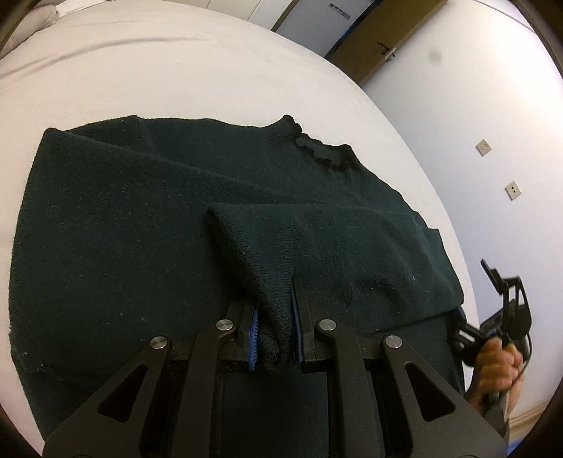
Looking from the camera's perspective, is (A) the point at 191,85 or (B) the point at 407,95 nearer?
(A) the point at 191,85

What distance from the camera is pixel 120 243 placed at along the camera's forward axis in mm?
103

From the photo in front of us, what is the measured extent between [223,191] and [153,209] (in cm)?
5.6

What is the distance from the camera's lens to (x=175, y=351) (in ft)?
0.22

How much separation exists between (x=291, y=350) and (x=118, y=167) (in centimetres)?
15.5

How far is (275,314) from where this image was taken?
10.2cm

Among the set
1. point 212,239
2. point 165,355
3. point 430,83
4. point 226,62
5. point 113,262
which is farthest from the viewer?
point 430,83

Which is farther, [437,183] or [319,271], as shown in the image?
[437,183]

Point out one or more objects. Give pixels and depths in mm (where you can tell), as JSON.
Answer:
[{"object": "white bed", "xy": [176, 70], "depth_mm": 193}, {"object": "dark green knit sweater", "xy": [141, 229], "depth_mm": 113}, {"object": "wooden door", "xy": [380, 39]}]

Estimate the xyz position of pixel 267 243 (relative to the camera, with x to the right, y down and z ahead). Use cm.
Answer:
(-0.4, 0.8, 13.2)

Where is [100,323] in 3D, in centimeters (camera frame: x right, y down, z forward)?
(-9.3, 5.0, 7.8)

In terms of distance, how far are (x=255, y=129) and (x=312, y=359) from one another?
223 mm

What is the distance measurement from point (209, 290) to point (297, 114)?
0.917 feet

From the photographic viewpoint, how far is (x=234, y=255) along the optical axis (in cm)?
12.1

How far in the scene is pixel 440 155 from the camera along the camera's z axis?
107.3 cm

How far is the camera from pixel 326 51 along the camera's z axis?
6.111 ft

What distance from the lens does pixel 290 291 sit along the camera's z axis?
11.6cm

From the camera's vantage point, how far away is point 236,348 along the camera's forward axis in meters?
0.07
